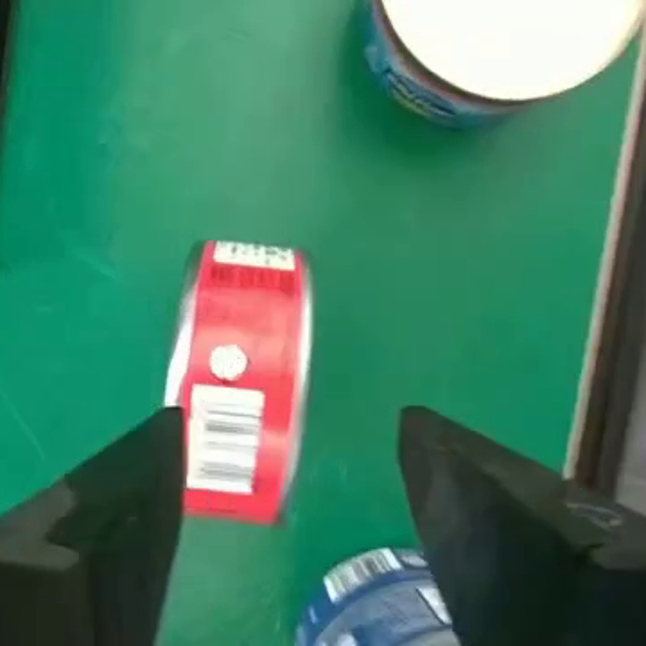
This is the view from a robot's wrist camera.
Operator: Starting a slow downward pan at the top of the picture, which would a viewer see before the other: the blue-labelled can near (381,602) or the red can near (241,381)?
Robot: the red can
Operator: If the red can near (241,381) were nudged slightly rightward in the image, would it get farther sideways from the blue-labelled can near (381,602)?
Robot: no
